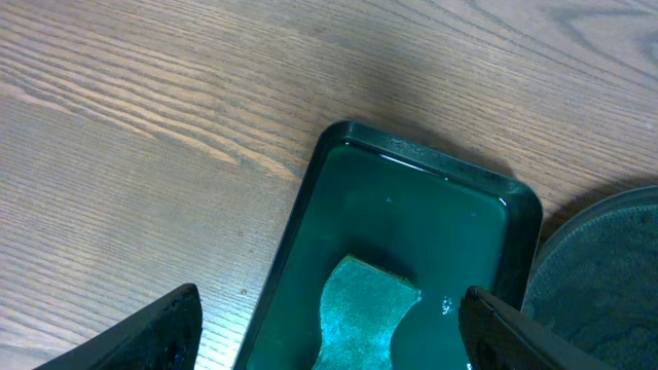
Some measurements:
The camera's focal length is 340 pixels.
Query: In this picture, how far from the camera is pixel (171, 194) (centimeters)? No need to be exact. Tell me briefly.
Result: Relative to the camera, pixel (171, 194) sits at a depth of 29 centimeters.
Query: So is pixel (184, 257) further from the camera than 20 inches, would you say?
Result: No.
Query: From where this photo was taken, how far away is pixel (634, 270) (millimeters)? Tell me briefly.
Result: Pixel (634, 270) sits 296 millimeters from the camera.
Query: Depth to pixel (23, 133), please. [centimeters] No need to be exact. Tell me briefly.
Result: Pixel (23, 133) sits 29 centimeters from the camera.
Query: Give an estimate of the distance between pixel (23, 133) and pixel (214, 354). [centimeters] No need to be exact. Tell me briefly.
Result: The direct distance between pixel (23, 133) and pixel (214, 354) works out to 26 centimeters.
